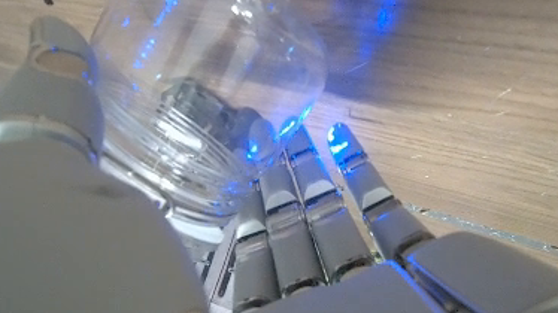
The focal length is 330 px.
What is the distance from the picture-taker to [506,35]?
130 mm

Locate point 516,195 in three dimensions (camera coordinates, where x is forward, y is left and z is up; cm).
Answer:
(22.4, -16.5, -2.6)

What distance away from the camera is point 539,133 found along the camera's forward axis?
165mm

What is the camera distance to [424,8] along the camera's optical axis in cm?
13.5

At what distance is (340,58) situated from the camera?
17.7 cm

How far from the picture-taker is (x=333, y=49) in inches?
6.86

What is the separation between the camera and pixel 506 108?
0.526 feet

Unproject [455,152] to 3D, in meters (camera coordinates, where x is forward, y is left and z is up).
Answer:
(0.209, -0.112, 0.001)

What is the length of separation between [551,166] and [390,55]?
114 mm

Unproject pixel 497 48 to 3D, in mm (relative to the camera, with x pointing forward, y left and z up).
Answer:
(136, -87, 39)

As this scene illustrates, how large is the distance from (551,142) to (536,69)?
2.07 inches

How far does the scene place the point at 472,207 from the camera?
26.6cm

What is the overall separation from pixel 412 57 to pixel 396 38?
1.2 centimetres

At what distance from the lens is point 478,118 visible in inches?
6.87

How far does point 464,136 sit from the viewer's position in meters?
0.190

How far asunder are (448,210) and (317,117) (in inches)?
5.99
